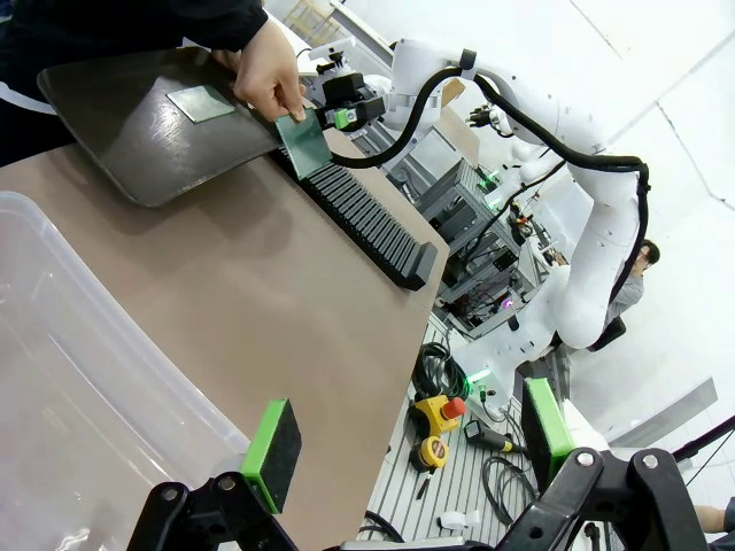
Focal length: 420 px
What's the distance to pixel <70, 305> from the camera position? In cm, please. Close to 28.5 cm.
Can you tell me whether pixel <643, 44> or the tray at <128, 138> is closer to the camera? That's the tray at <128, 138>.
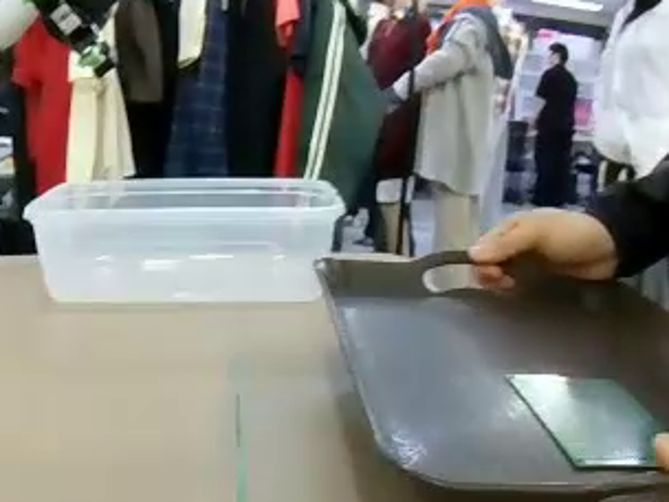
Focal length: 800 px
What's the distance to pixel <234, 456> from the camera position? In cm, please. Close to 47.4 cm.
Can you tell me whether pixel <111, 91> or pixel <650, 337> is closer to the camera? That's pixel <650, 337>.
